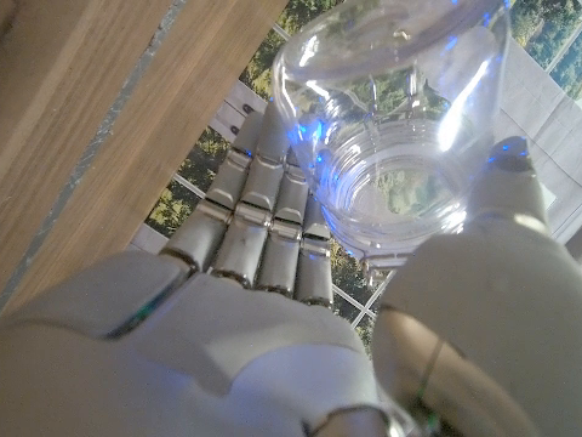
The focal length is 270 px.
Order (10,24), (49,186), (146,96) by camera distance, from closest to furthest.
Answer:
(10,24)
(49,186)
(146,96)

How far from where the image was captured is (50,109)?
0.789 ft

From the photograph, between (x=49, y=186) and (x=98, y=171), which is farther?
(x=98, y=171)

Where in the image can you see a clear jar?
(391, 134)

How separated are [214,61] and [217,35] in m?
0.04

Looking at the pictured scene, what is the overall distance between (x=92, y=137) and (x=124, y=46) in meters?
0.09

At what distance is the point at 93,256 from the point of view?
1.587ft

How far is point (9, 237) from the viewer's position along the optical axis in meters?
0.29

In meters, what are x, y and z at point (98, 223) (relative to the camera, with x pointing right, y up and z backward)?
(-0.278, -0.008, -0.427)

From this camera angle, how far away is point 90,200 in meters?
0.37

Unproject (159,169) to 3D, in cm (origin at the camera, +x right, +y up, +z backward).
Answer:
(-22.2, 7.7, -49.2)

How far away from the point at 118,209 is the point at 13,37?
29.6 cm

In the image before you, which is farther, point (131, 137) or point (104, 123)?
point (131, 137)

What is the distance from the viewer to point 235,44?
0.45m

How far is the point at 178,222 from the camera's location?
1.948 ft

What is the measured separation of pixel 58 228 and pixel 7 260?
0.05 m

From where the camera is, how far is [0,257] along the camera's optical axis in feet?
0.98

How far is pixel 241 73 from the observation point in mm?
541
